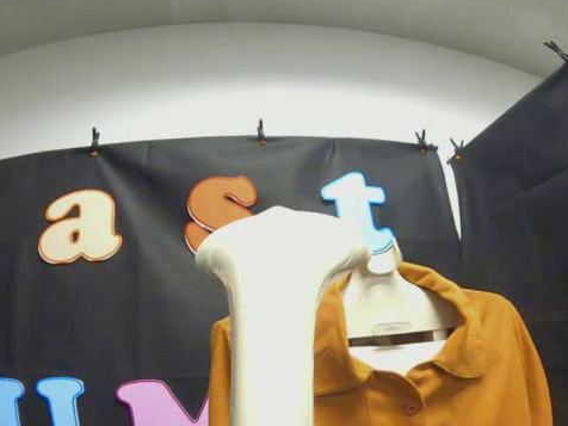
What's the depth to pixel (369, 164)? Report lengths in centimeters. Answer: 127
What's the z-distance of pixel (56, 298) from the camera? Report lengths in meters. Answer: 0.84
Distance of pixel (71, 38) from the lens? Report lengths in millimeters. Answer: 1473
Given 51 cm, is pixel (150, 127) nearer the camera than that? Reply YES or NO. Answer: NO.
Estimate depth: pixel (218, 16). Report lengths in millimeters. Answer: 1618
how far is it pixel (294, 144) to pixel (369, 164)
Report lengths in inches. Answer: 10
